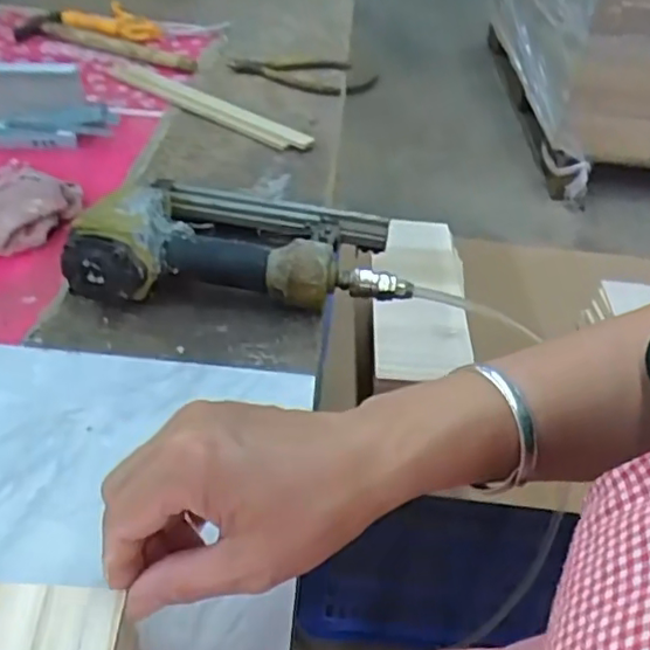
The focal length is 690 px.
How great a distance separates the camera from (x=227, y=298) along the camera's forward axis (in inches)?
20.89

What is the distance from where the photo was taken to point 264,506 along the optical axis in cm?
26.3

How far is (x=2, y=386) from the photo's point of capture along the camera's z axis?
1.449 feet

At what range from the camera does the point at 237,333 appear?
0.514 metres

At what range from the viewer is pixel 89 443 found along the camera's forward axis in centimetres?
41.8

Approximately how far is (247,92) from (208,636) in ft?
2.117

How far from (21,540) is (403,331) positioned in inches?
17.39

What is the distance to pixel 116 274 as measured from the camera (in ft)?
1.616

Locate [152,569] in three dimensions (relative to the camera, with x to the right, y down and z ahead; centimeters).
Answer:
(-7.1, 10.1, 28.4)

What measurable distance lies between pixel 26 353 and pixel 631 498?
397 mm

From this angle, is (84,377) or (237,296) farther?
(237,296)

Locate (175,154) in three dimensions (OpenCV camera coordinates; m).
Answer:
(-0.151, -0.172, 0.695)

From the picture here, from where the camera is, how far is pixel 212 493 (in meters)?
0.262

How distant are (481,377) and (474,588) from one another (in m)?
0.808

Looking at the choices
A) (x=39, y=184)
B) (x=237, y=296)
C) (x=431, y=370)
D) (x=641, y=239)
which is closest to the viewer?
(x=237, y=296)

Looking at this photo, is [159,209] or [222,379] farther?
[159,209]

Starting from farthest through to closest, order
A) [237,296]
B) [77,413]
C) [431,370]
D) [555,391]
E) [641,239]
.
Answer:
[641,239] > [431,370] > [237,296] > [77,413] > [555,391]

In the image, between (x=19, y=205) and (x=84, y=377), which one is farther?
(x=19, y=205)

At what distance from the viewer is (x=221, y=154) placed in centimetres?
70.3

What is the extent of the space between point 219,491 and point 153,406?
0.630ft

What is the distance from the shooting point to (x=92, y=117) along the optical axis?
27.81 inches

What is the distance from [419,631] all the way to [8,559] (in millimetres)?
790

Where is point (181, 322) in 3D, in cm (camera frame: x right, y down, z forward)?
(-10.9, -0.2, 52.0)
